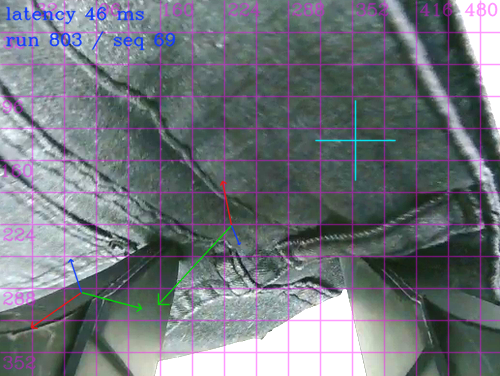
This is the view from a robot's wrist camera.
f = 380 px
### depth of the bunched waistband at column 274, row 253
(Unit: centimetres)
13.2

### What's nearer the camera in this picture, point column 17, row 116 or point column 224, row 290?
point column 17, row 116

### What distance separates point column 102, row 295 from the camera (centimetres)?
8.8

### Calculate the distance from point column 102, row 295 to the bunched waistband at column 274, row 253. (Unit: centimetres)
6.1

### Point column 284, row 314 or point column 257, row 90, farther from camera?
point column 284, row 314

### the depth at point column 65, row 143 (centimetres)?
11.4

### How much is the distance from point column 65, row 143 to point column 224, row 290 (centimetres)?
7.5

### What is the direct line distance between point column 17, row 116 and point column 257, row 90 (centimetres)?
7.0

